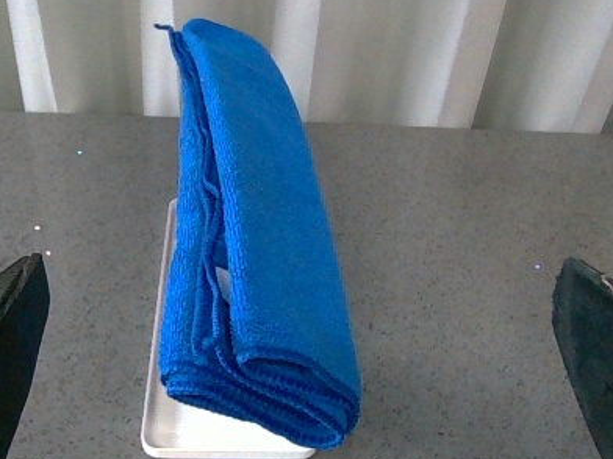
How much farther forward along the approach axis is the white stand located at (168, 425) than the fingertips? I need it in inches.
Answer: 6.7
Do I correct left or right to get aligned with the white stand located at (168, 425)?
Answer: left
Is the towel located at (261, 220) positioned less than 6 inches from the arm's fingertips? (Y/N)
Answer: N
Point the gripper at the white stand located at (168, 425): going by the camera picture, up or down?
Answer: down
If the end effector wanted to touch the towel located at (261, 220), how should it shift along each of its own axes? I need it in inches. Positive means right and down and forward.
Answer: (0.2, 5.0, 7.5)
